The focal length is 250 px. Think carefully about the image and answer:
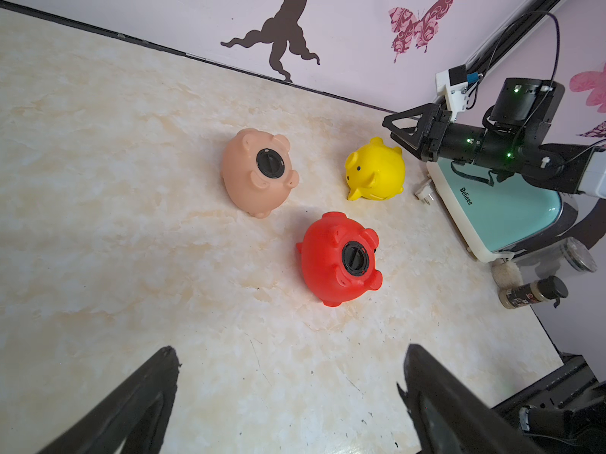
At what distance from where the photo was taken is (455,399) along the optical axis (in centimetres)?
7.3

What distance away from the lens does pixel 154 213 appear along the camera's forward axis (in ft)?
1.118

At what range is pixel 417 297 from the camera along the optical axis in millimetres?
484

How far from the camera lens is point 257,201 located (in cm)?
35.3

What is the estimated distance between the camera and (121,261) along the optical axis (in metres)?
0.298

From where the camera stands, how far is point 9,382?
0.220 metres

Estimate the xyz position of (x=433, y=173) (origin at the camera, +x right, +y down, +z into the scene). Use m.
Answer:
(0.335, -0.132, 0.676)

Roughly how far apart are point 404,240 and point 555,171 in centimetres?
24.3

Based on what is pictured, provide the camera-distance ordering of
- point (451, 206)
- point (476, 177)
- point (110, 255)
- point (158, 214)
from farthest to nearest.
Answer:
point (451, 206)
point (476, 177)
point (158, 214)
point (110, 255)

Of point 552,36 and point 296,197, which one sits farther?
point 552,36

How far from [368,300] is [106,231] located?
39.2 cm

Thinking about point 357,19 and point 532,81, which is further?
point 357,19

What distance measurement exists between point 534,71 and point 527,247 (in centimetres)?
46.3

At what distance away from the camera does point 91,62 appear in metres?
0.403

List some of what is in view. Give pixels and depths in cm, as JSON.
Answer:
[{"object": "peach-pink piggy bank", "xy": [256, 173], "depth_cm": 33.1}, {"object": "red piggy bank", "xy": [339, 259], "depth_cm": 32.5}]

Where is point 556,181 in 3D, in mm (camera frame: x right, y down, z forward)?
(340, -58, 361)

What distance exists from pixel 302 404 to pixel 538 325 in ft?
1.929

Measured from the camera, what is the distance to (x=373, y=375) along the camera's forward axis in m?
0.378
